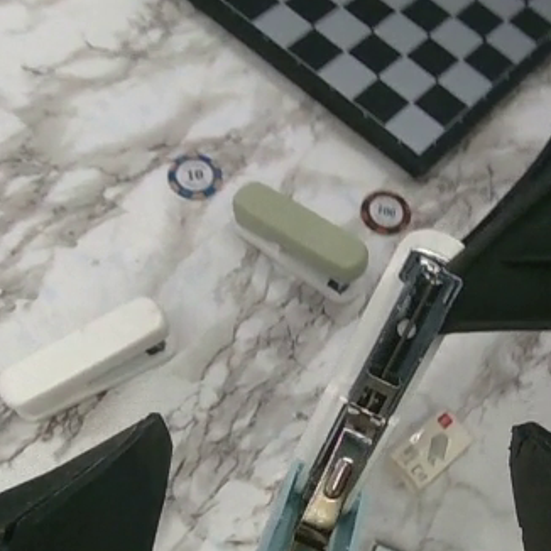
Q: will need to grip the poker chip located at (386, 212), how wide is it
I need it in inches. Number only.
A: 1.5
